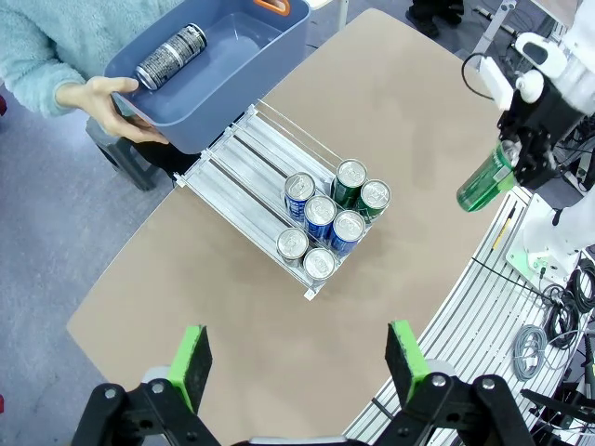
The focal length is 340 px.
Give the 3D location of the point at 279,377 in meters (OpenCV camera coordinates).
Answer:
(-0.039, 0.294, 0.602)

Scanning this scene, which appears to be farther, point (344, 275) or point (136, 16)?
point (344, 275)

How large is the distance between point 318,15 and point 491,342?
215.8 cm

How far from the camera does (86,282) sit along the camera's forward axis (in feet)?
4.93

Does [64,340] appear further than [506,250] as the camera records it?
Yes

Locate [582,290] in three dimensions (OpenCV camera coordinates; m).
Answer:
(0.879, 0.201, 0.758)

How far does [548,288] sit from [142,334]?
1034 millimetres

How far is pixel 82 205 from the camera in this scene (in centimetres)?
160.9

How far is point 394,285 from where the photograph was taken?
0.65 metres

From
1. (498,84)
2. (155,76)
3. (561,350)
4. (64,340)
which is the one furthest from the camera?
(64,340)

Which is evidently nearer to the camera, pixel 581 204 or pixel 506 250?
pixel 581 204

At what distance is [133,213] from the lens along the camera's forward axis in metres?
1.60

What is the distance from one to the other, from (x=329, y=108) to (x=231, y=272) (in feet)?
1.40

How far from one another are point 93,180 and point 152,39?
1.51 m

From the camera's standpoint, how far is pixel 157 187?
1.64 m

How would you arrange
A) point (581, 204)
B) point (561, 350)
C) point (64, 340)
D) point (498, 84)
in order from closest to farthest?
point (498, 84) → point (581, 204) → point (561, 350) → point (64, 340)

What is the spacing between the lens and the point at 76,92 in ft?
1.37

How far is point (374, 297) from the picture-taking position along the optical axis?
63.9 cm

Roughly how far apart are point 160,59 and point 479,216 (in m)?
0.71

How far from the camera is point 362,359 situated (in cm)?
61.0

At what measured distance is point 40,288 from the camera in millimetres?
1478

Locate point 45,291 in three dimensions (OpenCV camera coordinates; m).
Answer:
(-1.435, 0.370, 1.476)

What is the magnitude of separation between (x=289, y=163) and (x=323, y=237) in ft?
0.63
